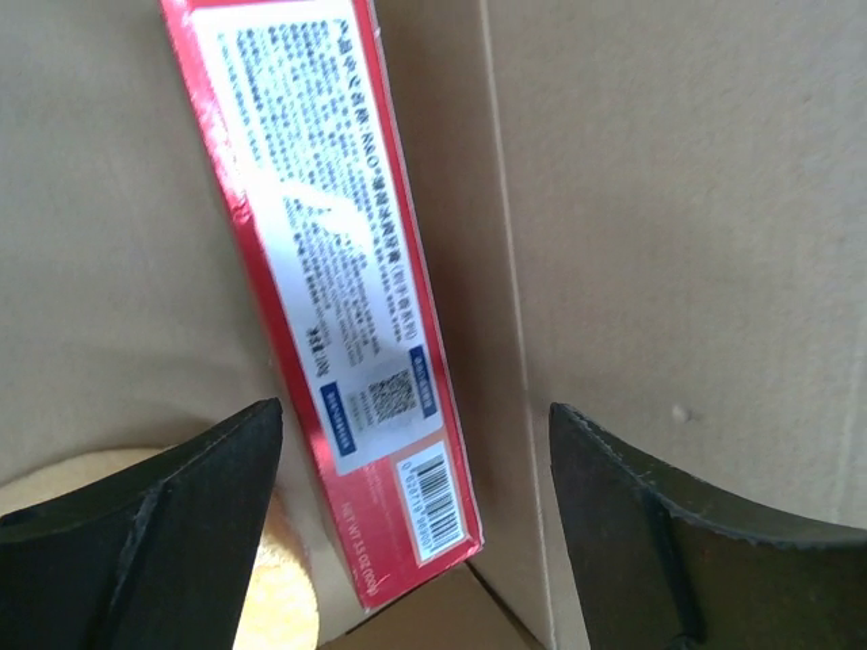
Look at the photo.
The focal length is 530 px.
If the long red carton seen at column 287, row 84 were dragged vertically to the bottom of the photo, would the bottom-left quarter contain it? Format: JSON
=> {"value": "yes"}
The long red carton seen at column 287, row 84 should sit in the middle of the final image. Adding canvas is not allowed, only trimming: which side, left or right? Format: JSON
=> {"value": "right"}
